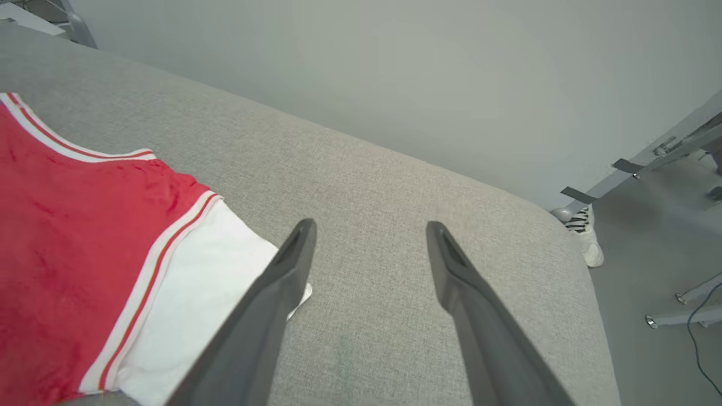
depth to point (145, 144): 11.0 inches
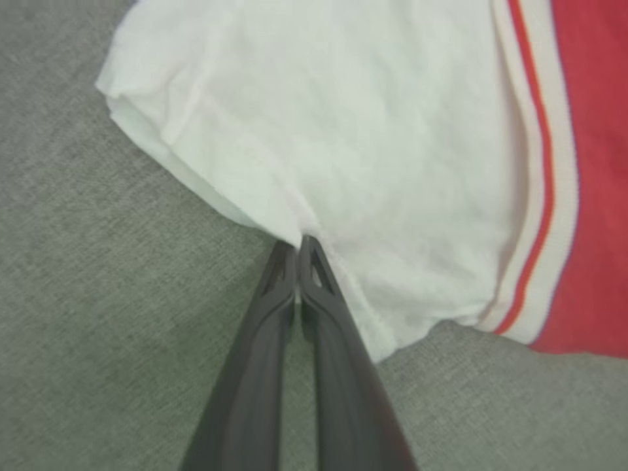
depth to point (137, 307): 3.6 inches
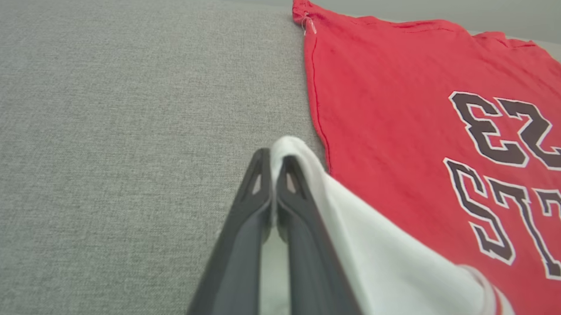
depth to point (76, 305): 4.9 inches
